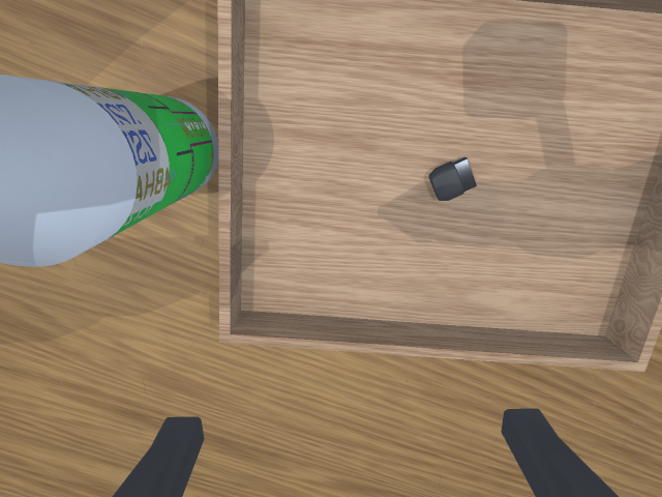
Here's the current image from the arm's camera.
less depth (the tray at x=410, y=108 vs the bottle at x=91, y=164):
the bottle
the plug at x=452, y=179 vs the spot at pixel x=120, y=320 nearer:
the plug at x=452, y=179
the plug at x=452, y=179 to the spot at pixel x=593, y=80 dist:
11.5 centimeters
direct distance the spot at pixel x=454, y=217–the tray at x=410, y=108:
8.7 centimeters
the spot at pixel x=454, y=217 observed depth:
30.8 centimeters
range the bottle at x=91, y=164 to the spot at pixel x=106, y=308:
23.0 centimeters
